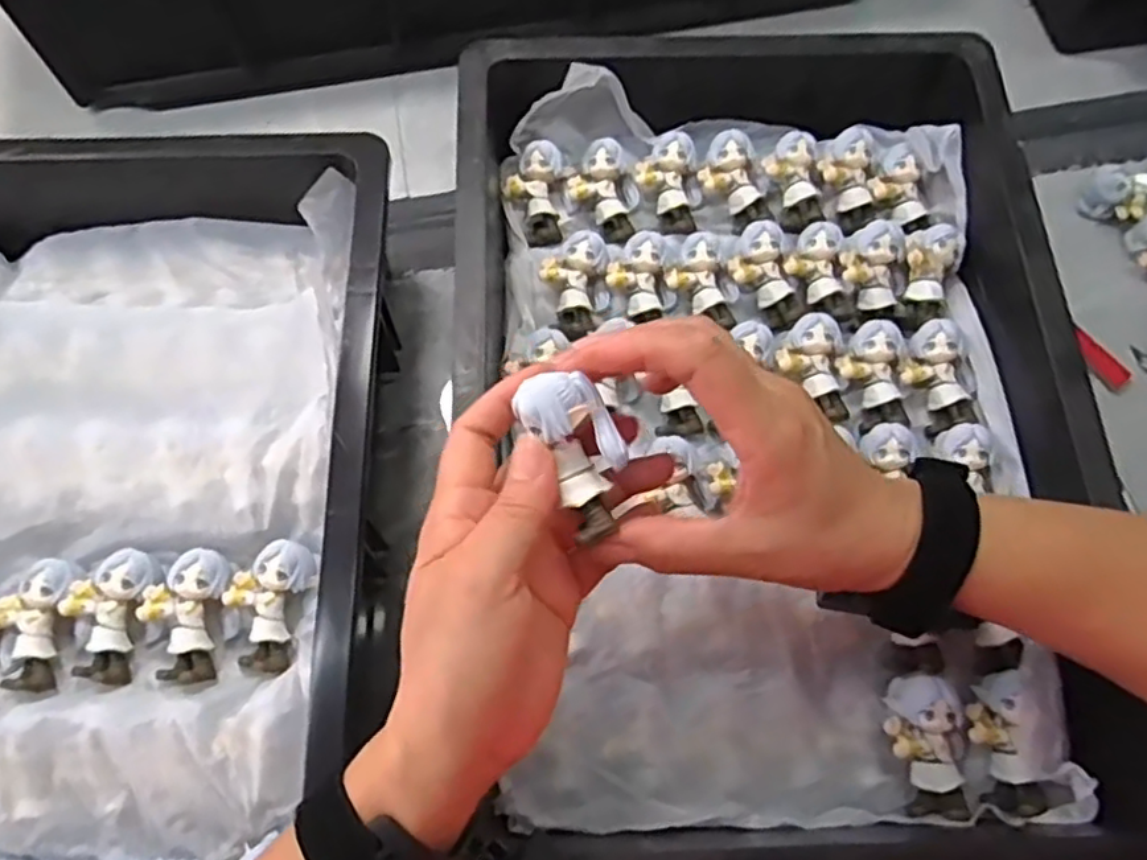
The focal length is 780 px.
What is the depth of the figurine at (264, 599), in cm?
38.4
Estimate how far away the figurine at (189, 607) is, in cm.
38.1
